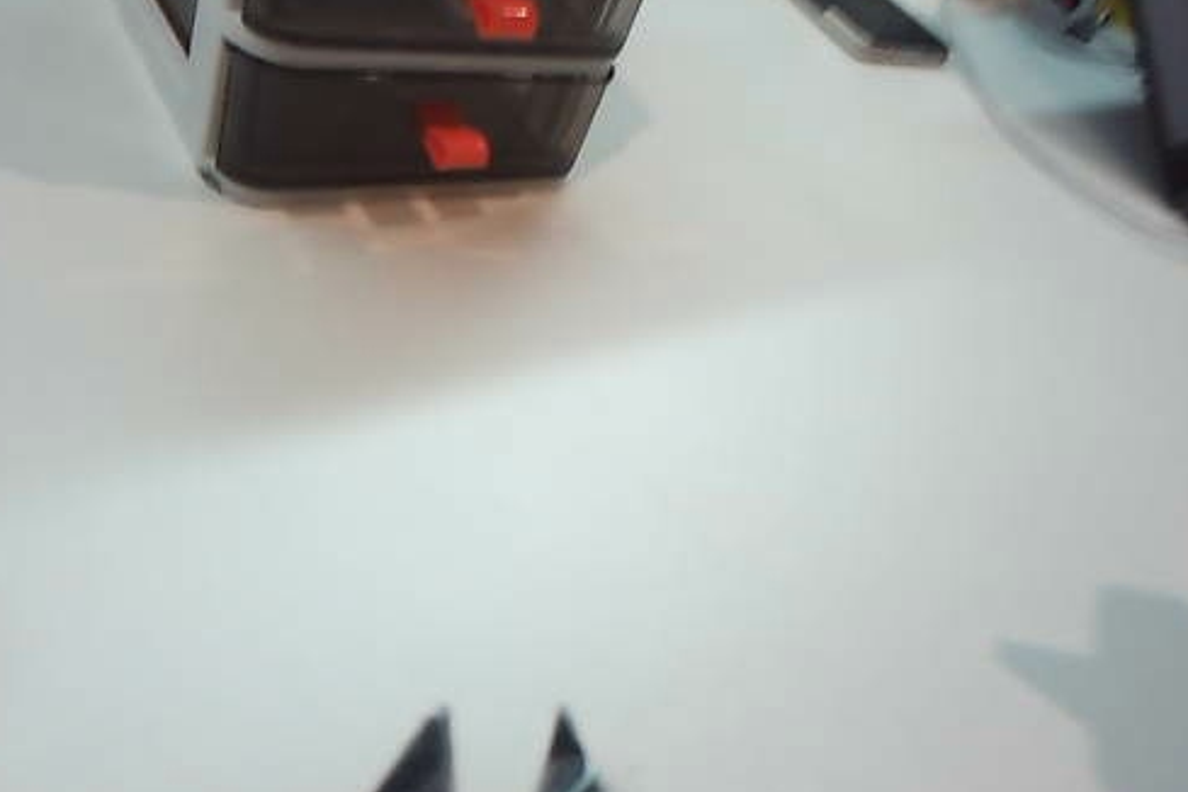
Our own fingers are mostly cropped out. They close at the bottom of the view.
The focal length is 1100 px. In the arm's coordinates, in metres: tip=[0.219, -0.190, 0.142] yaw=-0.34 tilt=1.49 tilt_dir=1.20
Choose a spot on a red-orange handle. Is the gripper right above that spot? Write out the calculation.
Red-orange handle: at (501, 8)
Going straight down, the gripper lands: below the picture
Offset right in the picture ≈ -0.017 m
Offset up in the picture ≈ 0.252 m
Picture right, in the arm's axes = (cos(yaw), sin(yaw)) = (cos(-0.34), sin(-0.34)) = (0.943, -0.333)
Picture up, in the arm's axes = (-sin(yaw), cos(yaw)) = (0.333, 0.943)
Move = offset right * picture right + offset up * picture up = -0.017 * (0.943, -0.333) + 0.252 * (0.333, 0.943) = (0.068, 0.243) m
Target = tip + move = (0.219, -0.190) + (0.068, 0.243) = (0.287, 0.053) m
Distance to move = sqrt(0.068^2 + 0.243^2) = 0.252 m
Lined up (within 0.02 m)? 0.252 >= 0.02, so no
